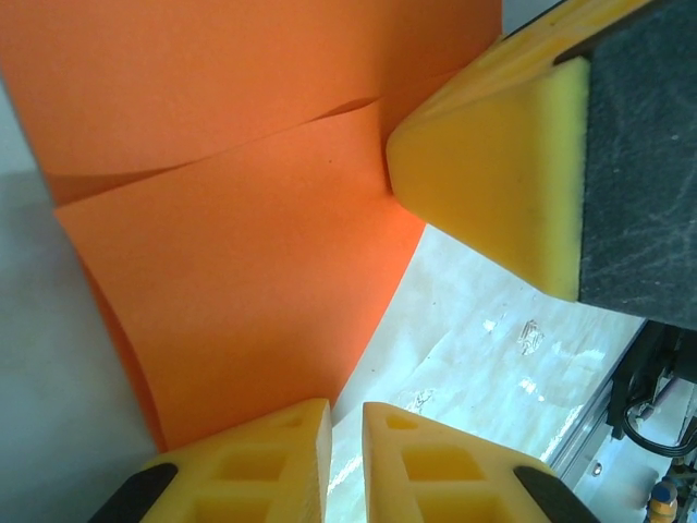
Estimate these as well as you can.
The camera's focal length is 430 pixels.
- Estimate the camera's range to the spot at pixel (x=633, y=402). (Unit: m)
= 0.288
- depth check: the spot at pixel (x=351, y=266) vs the spot at pixel (x=522, y=283), which is farther
= spot at pixel (x=522, y=283)
- From the camera, how far is the spot at pixel (x=317, y=83) in m?
= 0.071
